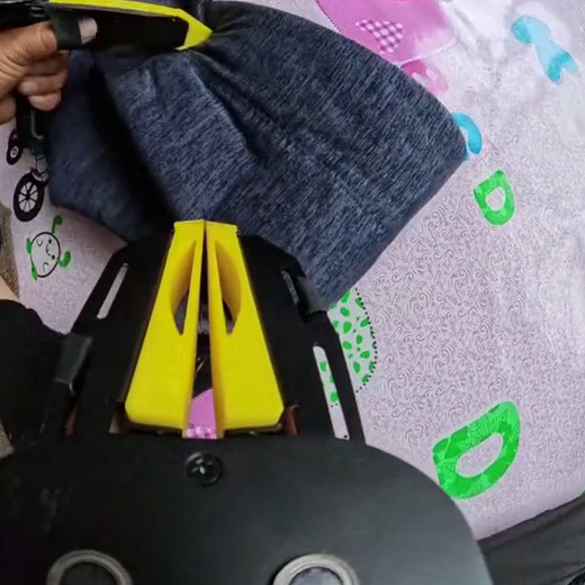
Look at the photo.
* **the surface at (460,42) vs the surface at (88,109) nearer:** the surface at (88,109)
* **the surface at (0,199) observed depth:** 32.8 cm
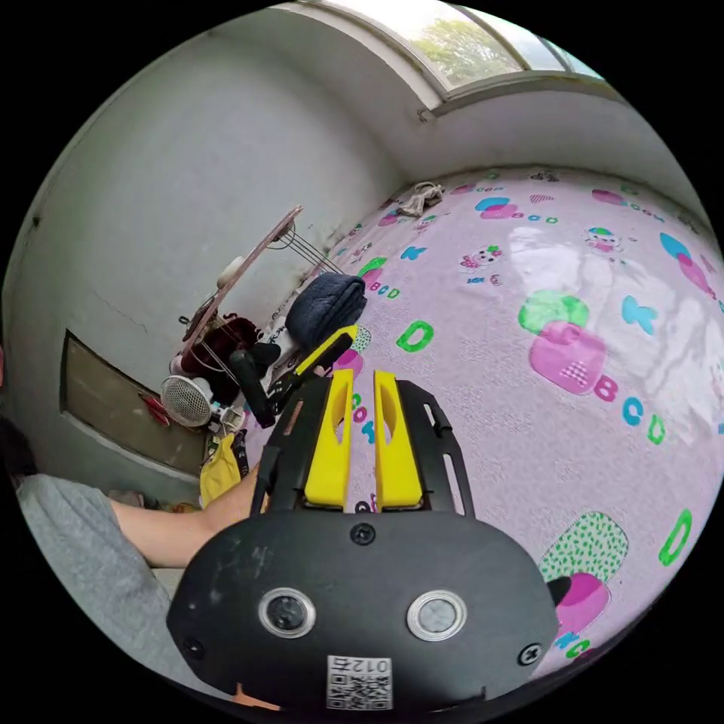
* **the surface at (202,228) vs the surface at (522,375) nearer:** the surface at (522,375)
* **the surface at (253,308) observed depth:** 168.6 cm
